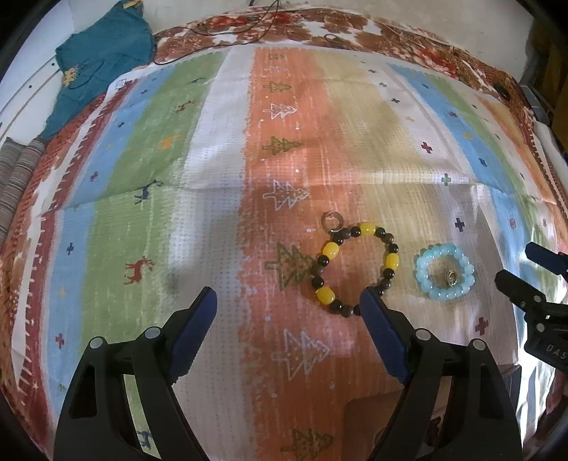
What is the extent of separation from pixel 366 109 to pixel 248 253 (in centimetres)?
25.3

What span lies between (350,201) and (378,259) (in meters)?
0.060

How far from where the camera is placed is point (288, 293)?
16.0 centimetres

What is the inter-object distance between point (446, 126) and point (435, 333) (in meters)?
0.323

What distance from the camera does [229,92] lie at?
0.265 meters

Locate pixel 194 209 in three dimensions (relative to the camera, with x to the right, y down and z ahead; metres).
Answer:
(-0.085, -0.022, 0.185)

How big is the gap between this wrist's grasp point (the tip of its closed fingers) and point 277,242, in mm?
56

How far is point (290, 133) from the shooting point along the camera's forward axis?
0.756ft

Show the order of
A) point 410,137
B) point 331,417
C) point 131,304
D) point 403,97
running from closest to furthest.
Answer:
1. point 331,417
2. point 131,304
3. point 410,137
4. point 403,97

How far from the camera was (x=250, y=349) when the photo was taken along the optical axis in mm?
138

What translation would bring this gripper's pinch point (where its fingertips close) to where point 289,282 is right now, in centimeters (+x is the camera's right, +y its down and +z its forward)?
(0.2, 0.2, 3.3)

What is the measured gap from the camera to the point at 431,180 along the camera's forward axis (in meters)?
0.206

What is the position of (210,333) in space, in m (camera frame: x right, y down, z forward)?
(-0.057, 0.073, 0.142)

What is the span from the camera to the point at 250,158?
21.3 cm

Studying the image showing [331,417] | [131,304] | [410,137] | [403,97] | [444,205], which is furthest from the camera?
[403,97]

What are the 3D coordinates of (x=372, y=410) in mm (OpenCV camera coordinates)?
(67, 140, 121)

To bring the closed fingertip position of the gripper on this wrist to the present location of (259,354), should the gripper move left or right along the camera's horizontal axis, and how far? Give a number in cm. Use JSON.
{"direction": "left", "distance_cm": 2.0}

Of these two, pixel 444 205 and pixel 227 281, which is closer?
pixel 227 281

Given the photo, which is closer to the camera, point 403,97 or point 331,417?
point 331,417

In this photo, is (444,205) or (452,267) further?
(444,205)

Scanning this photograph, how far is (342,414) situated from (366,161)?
238 millimetres

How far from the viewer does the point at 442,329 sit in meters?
0.148

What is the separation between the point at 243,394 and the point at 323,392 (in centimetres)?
5.8

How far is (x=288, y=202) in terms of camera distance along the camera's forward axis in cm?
19.5

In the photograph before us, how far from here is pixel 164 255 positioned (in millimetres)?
166

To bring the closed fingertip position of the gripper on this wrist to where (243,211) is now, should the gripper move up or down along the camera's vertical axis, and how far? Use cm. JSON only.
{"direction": "up", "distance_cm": 5.4}

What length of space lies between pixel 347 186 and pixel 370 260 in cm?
7.6
